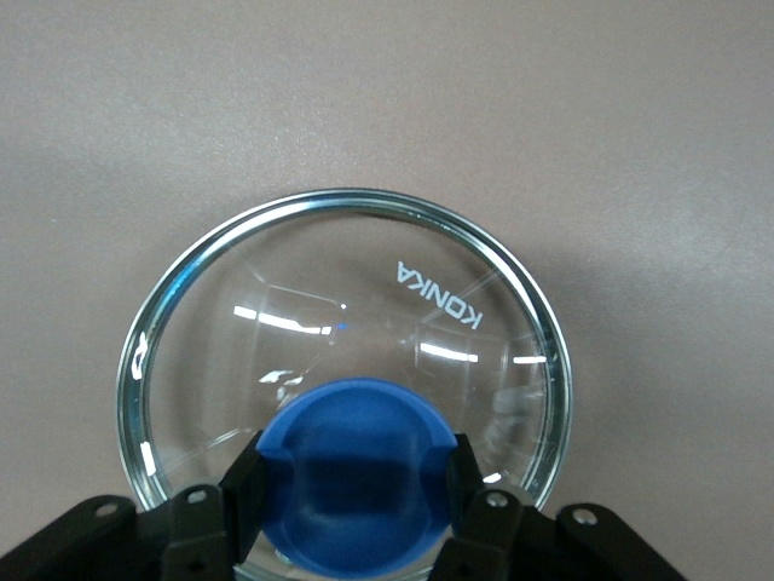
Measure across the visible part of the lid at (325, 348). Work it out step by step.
Physical size ≈ 15.6 cm
Opposite edges: (124, 349), (563, 347)
Apparent size = √((563 - 124)² + (349 - 347)²) = 439 px
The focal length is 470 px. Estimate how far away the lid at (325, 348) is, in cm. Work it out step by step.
Depth = focal length × physical size / apparent size = 470 × 15.6 / 439 = 16.7 cm
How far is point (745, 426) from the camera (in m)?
0.207
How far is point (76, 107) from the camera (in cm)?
18.1
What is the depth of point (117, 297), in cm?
19.3
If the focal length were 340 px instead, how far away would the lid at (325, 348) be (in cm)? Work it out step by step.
Depth = focal length × physical size / apparent size = 340 × 15.6 / 439 = 12.1 cm
